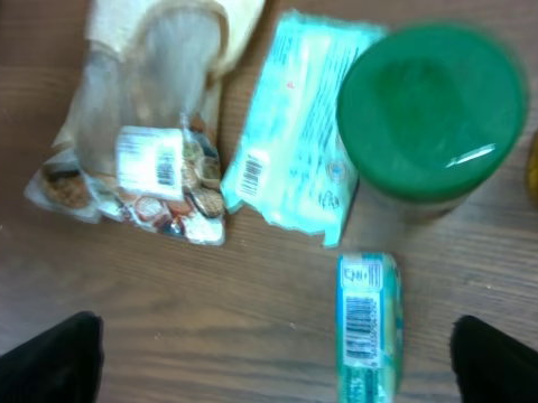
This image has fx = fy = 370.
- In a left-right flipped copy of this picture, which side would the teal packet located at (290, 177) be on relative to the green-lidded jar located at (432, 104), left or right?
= right
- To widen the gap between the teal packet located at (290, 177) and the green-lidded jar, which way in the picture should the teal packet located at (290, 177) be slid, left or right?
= left
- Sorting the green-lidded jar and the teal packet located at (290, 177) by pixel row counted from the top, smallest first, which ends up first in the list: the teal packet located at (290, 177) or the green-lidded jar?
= the green-lidded jar
